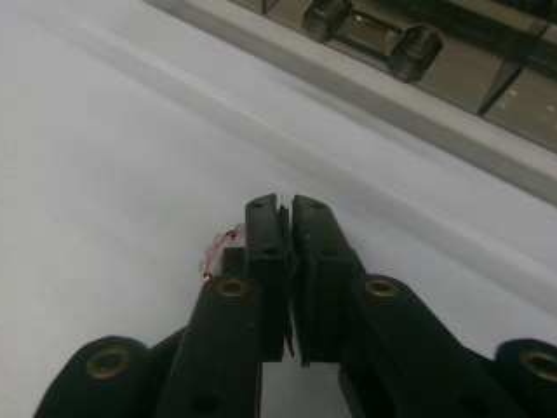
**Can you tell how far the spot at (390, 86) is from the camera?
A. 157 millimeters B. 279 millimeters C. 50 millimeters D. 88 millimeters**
A. 157 millimeters

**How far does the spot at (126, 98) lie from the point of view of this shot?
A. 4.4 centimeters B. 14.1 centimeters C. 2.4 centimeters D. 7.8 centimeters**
B. 14.1 centimeters

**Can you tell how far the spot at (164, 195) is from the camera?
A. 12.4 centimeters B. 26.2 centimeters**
A. 12.4 centimeters

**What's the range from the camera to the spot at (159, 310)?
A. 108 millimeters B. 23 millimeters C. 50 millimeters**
A. 108 millimeters

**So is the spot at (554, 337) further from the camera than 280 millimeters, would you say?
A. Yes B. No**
B. No

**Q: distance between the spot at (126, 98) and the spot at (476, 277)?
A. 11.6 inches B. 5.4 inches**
B. 5.4 inches

